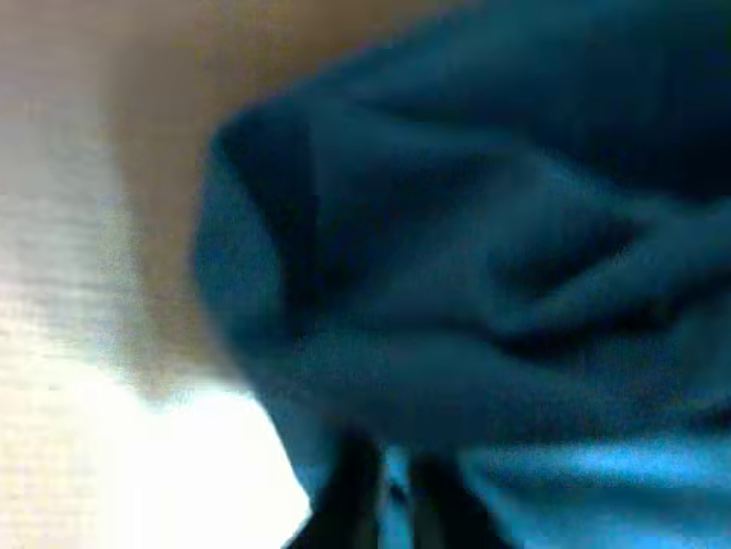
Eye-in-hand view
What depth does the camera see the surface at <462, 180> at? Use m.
0.093 m

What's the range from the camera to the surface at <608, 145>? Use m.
0.094 m

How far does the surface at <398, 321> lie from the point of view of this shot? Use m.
0.100 m

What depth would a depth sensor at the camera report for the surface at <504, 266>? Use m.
0.097 m

